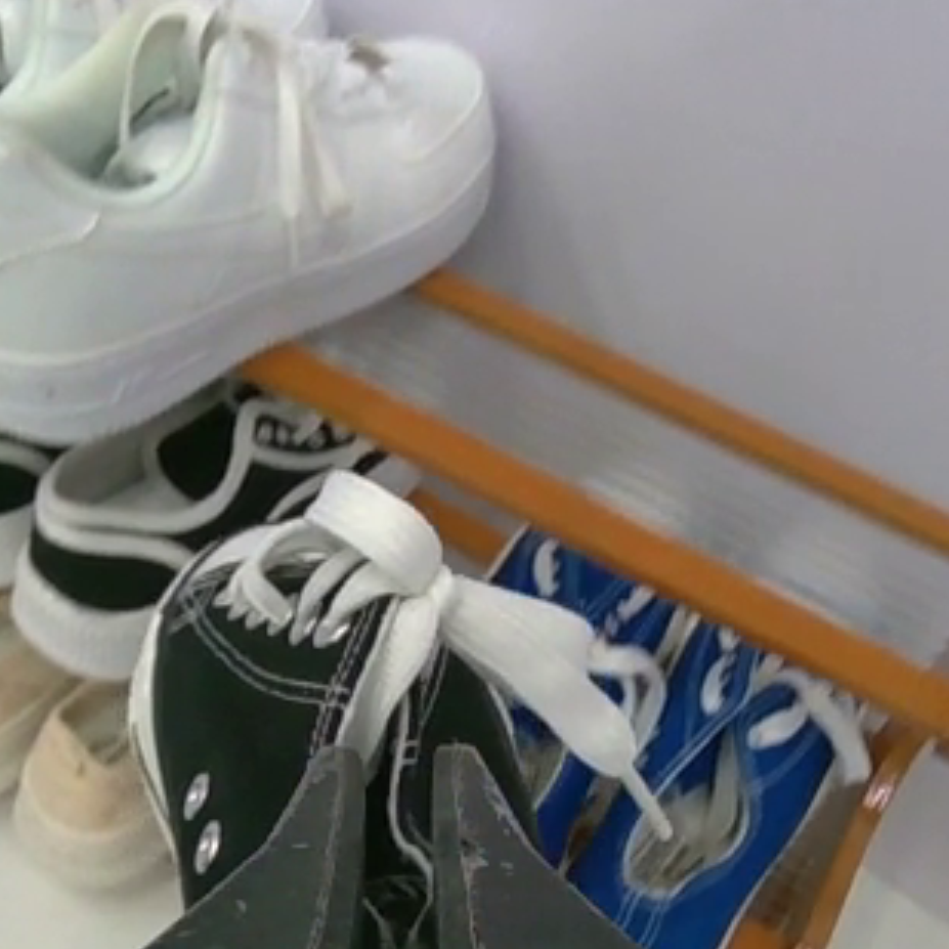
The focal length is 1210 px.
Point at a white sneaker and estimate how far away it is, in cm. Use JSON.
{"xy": [216, 185], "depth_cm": 39.9}
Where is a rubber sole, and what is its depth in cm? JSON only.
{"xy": [41, 397], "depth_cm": 40.9}
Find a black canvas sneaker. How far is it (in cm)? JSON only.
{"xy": [115, 538], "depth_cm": 48.1}
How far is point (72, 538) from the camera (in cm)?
47.6
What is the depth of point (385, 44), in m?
0.506
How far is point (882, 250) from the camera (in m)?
0.487
